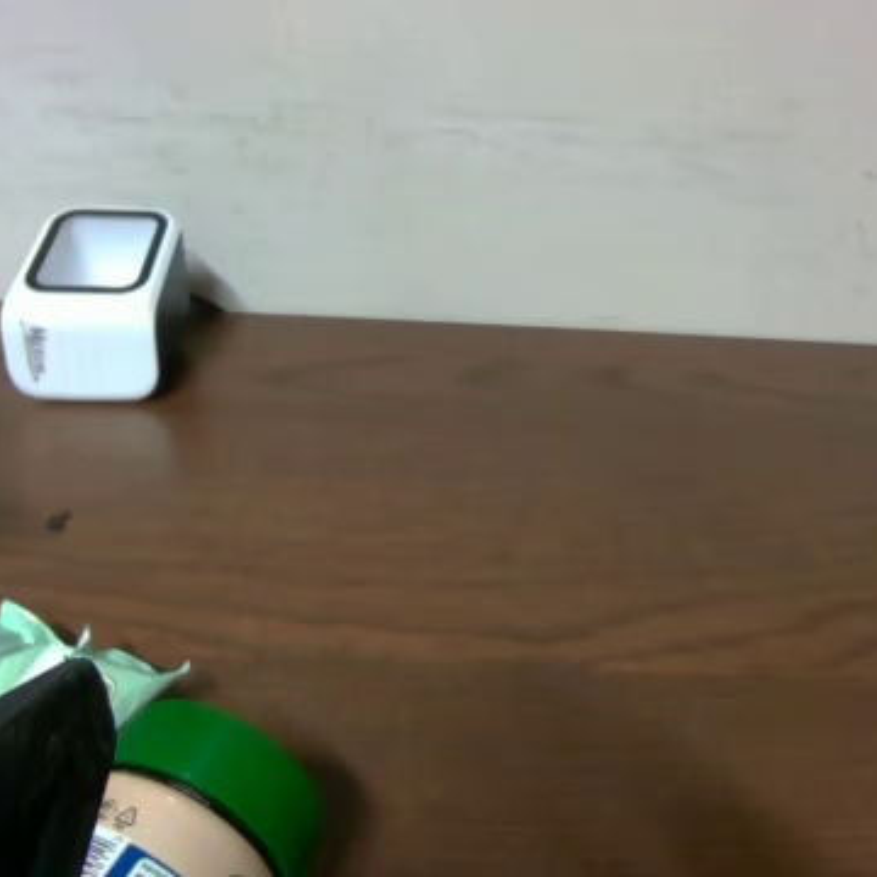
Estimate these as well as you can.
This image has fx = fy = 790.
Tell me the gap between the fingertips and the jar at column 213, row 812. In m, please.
0.135 meters
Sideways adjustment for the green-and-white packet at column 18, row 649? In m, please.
0.166 meters to the left
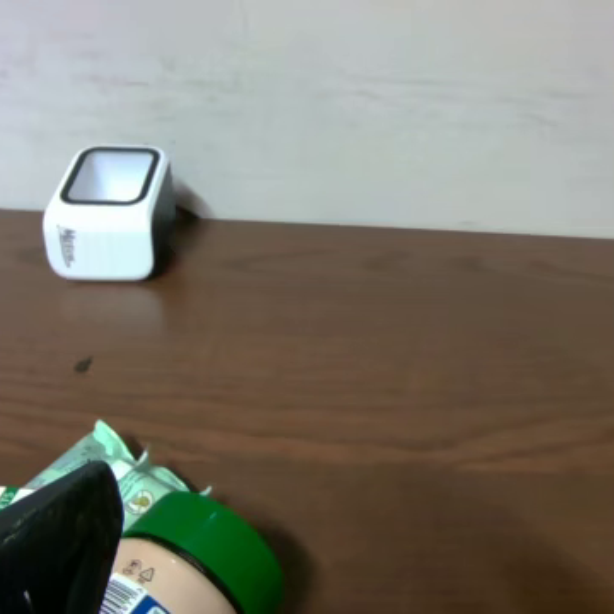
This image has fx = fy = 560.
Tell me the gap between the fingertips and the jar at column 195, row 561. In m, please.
0.135 meters
